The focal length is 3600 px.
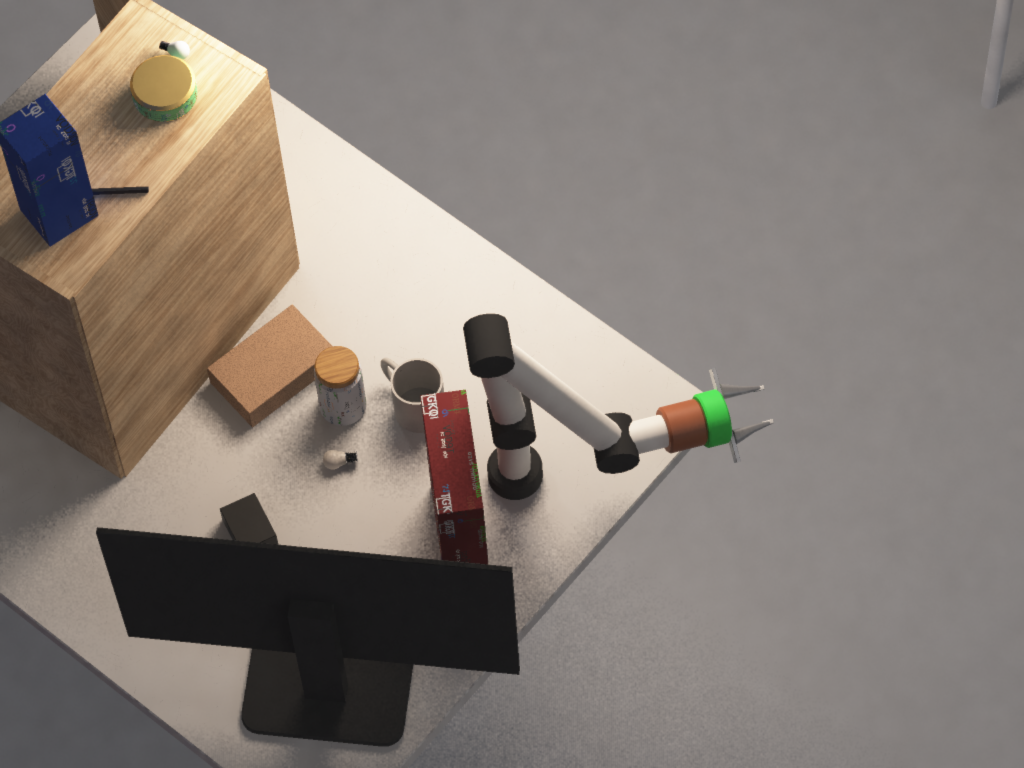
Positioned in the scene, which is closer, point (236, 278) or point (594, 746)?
point (236, 278)

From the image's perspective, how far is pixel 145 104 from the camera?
4645 millimetres

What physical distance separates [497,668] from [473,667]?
32 mm

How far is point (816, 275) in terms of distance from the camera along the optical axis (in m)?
6.181

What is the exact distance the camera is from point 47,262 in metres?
4.579

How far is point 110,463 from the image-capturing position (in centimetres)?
498.2

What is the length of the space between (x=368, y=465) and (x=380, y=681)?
33.0 cm

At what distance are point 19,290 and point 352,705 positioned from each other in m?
0.718

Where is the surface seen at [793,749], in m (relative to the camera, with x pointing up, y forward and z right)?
(-0.586, 5.779, 0.452)

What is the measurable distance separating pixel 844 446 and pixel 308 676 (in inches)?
60.42

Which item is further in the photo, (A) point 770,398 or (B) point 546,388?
(A) point 770,398

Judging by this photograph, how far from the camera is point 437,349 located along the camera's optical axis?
5.087 metres

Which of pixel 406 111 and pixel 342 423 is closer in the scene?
pixel 342 423

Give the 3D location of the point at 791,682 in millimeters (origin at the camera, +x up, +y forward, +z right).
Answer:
(-483, 5833, 453)

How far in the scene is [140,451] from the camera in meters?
5.005

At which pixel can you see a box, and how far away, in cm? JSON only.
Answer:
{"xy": [454, 477], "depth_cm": 468.6}

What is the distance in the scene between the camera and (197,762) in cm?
580.1

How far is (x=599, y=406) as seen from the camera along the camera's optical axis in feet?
16.526
